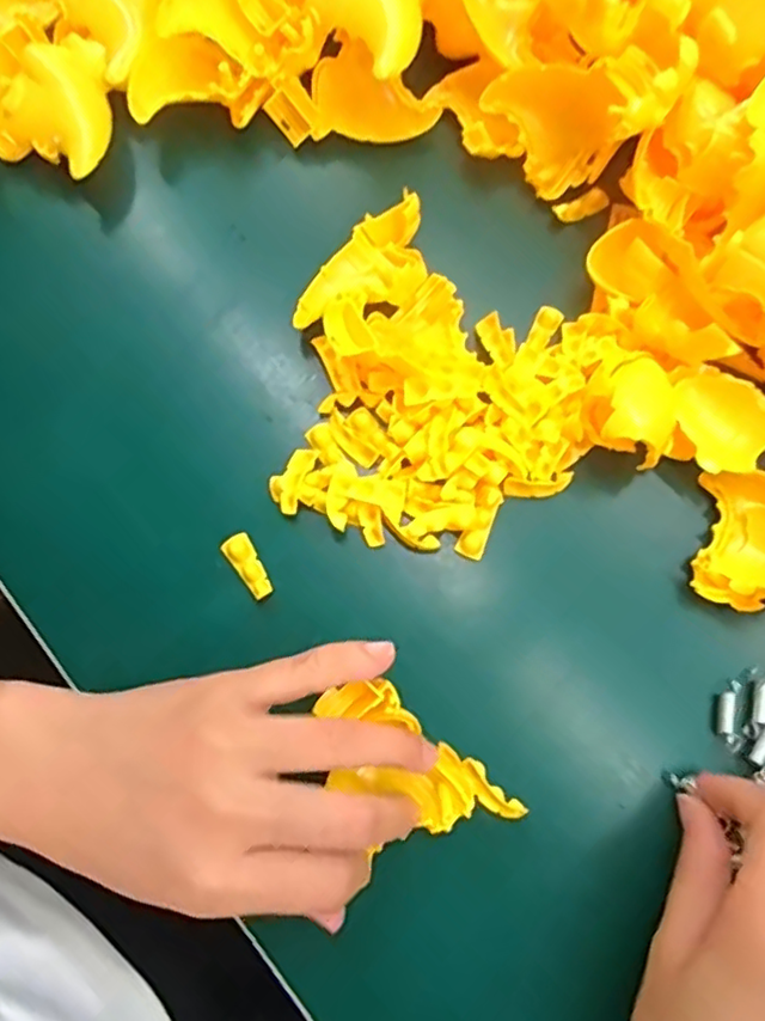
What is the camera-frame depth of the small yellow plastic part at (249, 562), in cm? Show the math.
Edges: (229, 537), (269, 596)
Actual span across the view ≈ 2.9 cm
Span in the image = √((269 - 229)² + (596 - 537)²) = 71 px
Focal length ≈ 710 px
Depth = focal length × actual span / span in the image = 710 × 2.9 / 71 = 29.0 cm
